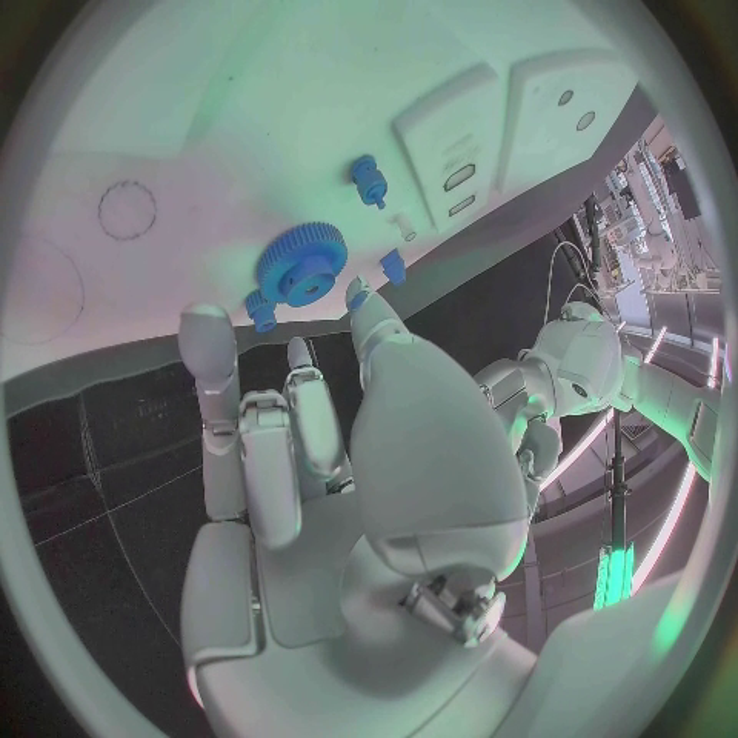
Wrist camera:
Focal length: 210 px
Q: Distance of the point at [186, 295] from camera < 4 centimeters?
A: no
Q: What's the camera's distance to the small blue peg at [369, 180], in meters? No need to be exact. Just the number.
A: 0.08
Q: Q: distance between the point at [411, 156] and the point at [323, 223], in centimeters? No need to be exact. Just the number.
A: 6
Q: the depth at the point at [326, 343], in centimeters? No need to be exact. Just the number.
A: 92
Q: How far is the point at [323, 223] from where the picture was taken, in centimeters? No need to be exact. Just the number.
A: 11
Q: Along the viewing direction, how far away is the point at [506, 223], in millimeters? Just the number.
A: 238
